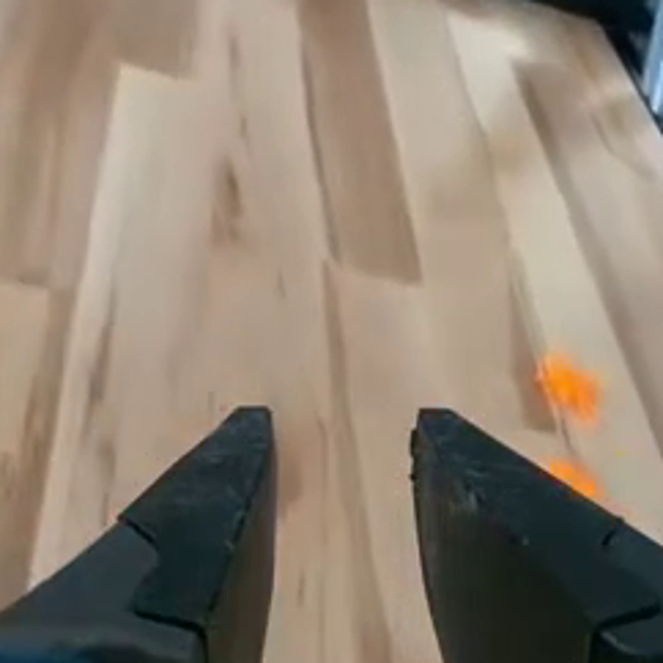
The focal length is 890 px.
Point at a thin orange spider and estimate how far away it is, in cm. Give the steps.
Pixel: (573, 387)
Opposite edges: (539, 369), (598, 406)
Apparent span = sqrt((598 - 539)**2 + (406 - 369)**2) = 70 px
Real span ~ 2.6 cm
Distance = focal length * real span / apparent span = 890 * 2.6 / 70 = 33.1 cm
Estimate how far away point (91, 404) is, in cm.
26.9
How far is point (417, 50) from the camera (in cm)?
49.9
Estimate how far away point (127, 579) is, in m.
0.064
